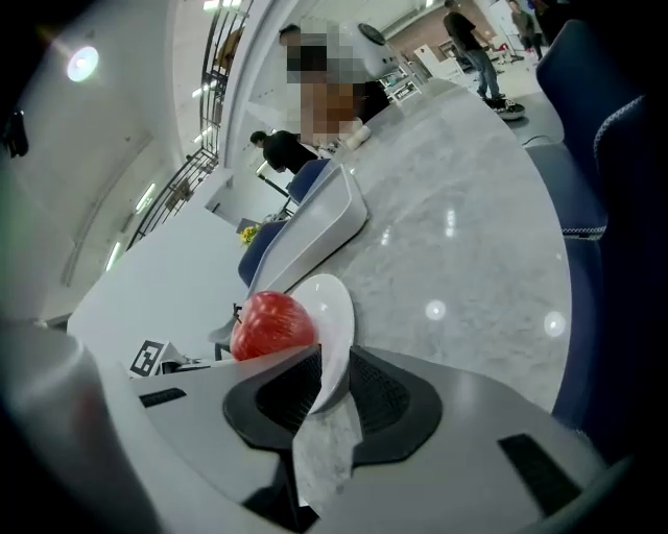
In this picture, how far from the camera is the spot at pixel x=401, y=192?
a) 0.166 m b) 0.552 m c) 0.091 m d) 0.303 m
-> a
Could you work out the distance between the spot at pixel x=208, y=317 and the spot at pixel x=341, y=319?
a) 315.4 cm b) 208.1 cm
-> a
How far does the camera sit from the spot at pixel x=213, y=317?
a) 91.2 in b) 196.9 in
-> a
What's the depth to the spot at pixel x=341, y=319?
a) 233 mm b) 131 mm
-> b
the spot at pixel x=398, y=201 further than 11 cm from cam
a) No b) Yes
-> b
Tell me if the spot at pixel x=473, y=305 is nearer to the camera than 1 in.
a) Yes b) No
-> b
